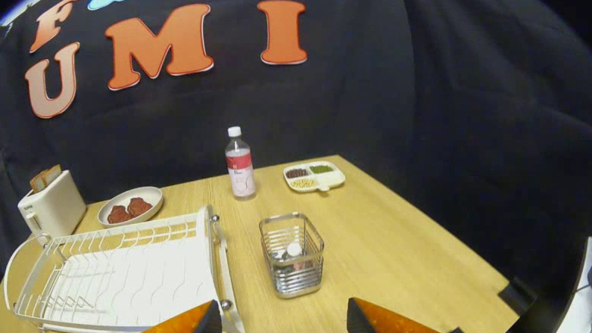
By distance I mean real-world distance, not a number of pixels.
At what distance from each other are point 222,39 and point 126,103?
0.371 m

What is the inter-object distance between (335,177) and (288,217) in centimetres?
29.5

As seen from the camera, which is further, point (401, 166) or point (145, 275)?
point (401, 166)

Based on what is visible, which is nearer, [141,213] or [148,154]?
[141,213]

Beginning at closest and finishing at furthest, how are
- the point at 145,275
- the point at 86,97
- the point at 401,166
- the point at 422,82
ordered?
the point at 145,275
the point at 86,97
the point at 422,82
the point at 401,166

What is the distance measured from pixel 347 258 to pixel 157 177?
0.678 meters

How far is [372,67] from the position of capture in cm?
81.0

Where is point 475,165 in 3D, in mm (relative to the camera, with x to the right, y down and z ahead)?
(619, -35, 698)

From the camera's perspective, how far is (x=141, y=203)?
548mm

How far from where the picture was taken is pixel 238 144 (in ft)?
1.746

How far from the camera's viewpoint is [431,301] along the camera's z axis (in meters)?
0.254

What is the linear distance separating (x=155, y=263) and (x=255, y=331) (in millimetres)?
231

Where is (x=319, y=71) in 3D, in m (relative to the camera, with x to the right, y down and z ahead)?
(0.081, -0.373, 0.785)

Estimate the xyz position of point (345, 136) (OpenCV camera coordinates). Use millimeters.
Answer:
(181, -129, 895)

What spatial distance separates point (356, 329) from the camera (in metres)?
0.104

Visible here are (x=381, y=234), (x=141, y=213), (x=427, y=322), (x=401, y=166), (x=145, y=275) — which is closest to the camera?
(x=427, y=322)

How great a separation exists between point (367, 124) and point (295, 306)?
778mm

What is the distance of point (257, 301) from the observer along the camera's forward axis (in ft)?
0.912

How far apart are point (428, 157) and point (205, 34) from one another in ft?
3.010

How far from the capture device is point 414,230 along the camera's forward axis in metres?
0.417

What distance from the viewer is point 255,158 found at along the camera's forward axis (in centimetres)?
82.7

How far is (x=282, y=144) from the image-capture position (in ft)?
2.756

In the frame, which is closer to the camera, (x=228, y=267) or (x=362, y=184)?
(x=228, y=267)
